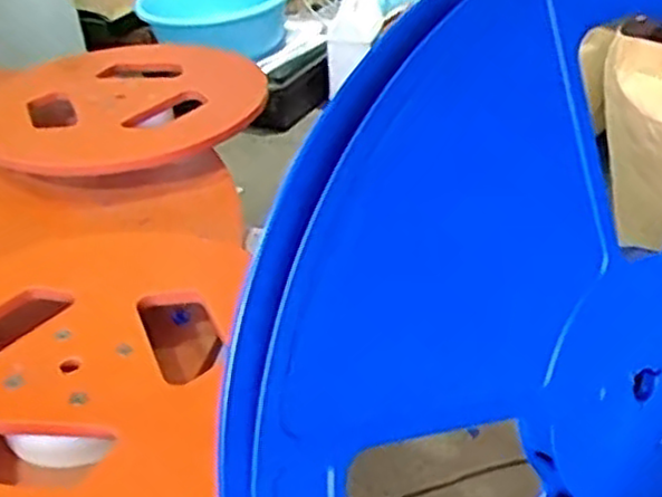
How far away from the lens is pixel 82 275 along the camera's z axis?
1.784ft

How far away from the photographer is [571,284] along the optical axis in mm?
277

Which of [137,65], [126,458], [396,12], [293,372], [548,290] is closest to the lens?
[293,372]

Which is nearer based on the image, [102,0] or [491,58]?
[491,58]

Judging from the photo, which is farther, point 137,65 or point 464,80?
point 137,65

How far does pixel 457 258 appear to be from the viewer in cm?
25.2

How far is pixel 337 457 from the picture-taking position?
0.760 ft

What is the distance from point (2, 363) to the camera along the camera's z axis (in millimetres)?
471

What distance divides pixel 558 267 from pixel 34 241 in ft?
1.36

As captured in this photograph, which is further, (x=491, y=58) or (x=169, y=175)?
(x=169, y=175)

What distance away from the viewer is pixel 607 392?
29.7cm

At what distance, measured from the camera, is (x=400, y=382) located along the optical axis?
0.24 metres

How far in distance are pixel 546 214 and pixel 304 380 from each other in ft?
0.33

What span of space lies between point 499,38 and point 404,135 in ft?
0.14

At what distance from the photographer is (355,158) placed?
8.59 inches

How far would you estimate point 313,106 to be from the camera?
183.8cm

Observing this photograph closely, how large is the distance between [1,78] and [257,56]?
926mm

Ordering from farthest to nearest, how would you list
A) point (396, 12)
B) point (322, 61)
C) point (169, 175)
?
point (396, 12) > point (322, 61) > point (169, 175)

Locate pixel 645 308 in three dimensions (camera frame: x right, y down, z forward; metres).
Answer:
(0.118, 0.023, 0.302)

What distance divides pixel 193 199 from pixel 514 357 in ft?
1.57

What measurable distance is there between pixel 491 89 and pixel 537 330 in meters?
0.08

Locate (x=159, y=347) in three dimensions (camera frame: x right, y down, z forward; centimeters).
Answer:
(-11.0, 6.4, 52.9)

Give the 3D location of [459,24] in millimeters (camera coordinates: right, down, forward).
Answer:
(36, -63, 228)
